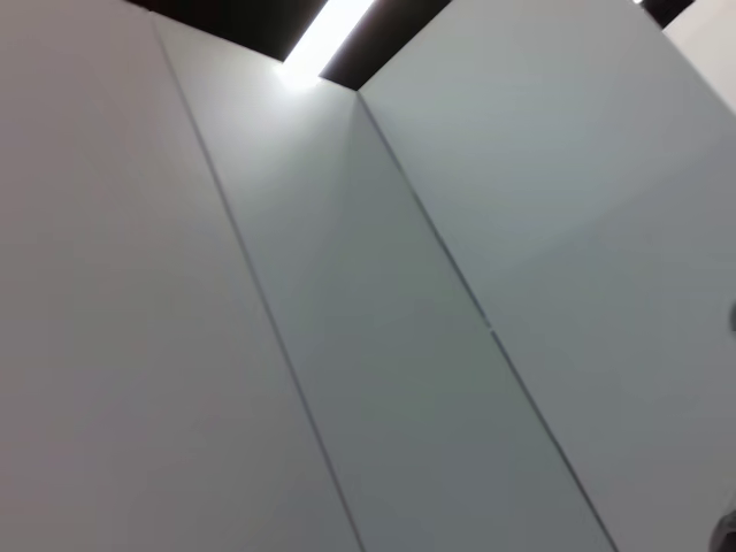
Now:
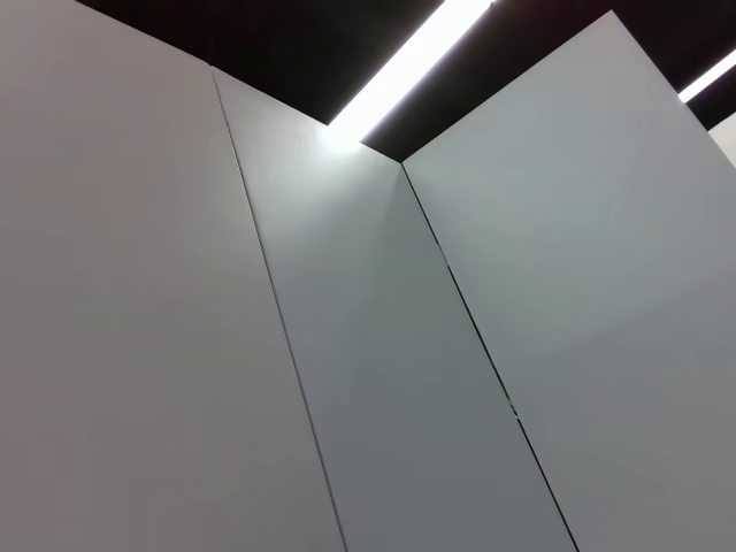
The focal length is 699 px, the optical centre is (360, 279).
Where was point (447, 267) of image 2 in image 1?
[414, 194]
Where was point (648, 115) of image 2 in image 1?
[597, 19]
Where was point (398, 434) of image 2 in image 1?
[377, 361]
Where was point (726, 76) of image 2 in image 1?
out of view
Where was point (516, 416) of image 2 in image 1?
[490, 330]
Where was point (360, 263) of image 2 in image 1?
[325, 201]
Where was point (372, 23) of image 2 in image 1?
out of view
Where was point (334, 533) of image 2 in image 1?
[323, 460]
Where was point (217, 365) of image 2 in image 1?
[192, 316]
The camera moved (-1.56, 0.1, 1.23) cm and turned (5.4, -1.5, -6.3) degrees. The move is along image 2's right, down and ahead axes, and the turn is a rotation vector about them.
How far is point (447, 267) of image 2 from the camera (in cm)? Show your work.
Match in image 1: (414, 194)
Lens distortion: small
Corrected for the turn = (414, 194) rotated by (-5.4, 1.5, 6.3) degrees = (437, 267)
Parallax in x = 437 − 447 = -10 px
Pixels from centre = 437 − 360 = 77 px
Depth = (focal length × move right − pixels from centre × move ahead) / parallax = (699 × (-1.56) − 77 × 1.23) / (-10) = (-1090.44 − 94.71) / (-10) = -1185.15 / (-10) = 118.5 cm
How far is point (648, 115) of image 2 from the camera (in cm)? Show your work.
Match in image 1: (597, 19)
Lens distortion: small
Corrected for the turn = (597, 19) rotated by (-5.4, 1.5, 6.3) degrees = (634, 117)
Parallax in x = 634 − 648 = -14 px
Pixels from centre = 634 − 360 = 274 px
Depth = (focal length × move right − pixels from centre × move ahead) / parallax = (699 × (-1.56) − 274 × 1.23) / (-14) = (-1090.44 − 337.02) / (-14) = -1427.46 / (-14) = 102.0 cm
